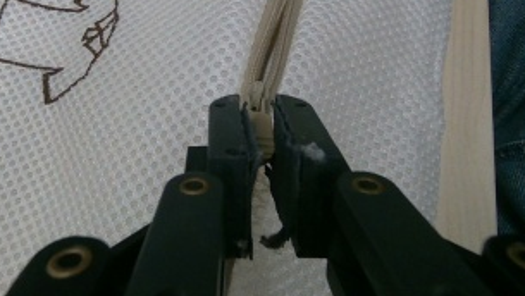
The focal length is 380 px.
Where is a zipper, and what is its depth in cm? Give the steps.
Location: (276, 26)
Endpoints: (259, 19), (295, 27)
Apparent size = √((295 - 259)² + (27 - 19)²) = 37 px
Physical size ≈ 1.6 cm
Depth = focal length · physical size / apparent size = 380 · 1.6 / 37 = 16.4 cm
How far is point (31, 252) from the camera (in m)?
0.14
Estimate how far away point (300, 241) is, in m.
0.08
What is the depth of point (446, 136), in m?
0.15
